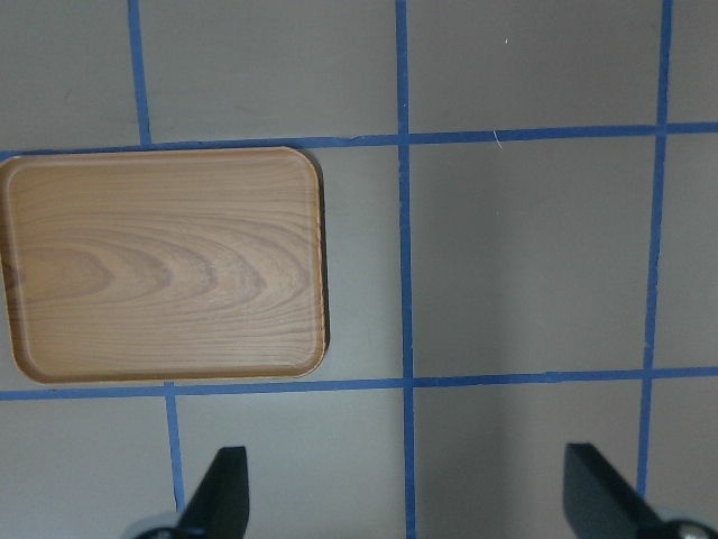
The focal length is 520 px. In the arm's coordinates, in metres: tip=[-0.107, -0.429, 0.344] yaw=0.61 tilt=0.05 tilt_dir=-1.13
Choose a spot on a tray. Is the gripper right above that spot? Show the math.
Tray: at (162, 264)
Spot straight below the gripper: (377, 276)
Gap right in the picture ≈ -0.209 m
Gap up in the picture ≈ 0.015 m
Picture right, in the arm's axes = (cos(yaw), sin(yaw)) = (cos(0.61), sin(0.61)) = (0.820, 0.573)
Picture up, in the arm's axes = (-sin(yaw), cos(yaw)) = (-0.573, 0.820)
Move = gap right × picture right + gap up × picture up = -0.209 × (0.820, 0.573) + 0.015 × (-0.573, 0.820) = (-0.180, -0.107) m
New position = tip + move = (-0.107, -0.429) + (-0.180, -0.107) = (-0.287, -0.536) m
Distance to move = √((-0.180)² + (-0.107)²) = 0.209 m
Lined up (within 0.02 m)? 0.209 ≥ 0.02, so no
